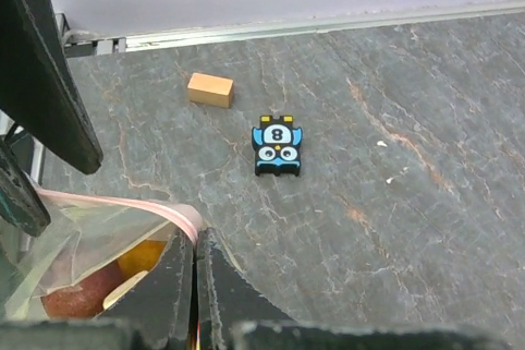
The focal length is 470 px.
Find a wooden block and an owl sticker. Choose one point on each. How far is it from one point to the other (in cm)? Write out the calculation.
Wooden block: pixel (210, 88), depth ≈ 54.4 cm
Owl sticker: pixel (276, 146), depth ≈ 50.5 cm
Offset across the image ≈ 9.8 cm
Depth offset = 54.4 - 50.5 = 3.9 cm
Distance = √(offset across the image² + depth offset²) = √(9.8² + 3.9²) = 10.5 cm
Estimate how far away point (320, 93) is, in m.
0.561
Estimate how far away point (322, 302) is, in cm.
43.5
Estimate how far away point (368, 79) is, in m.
0.566
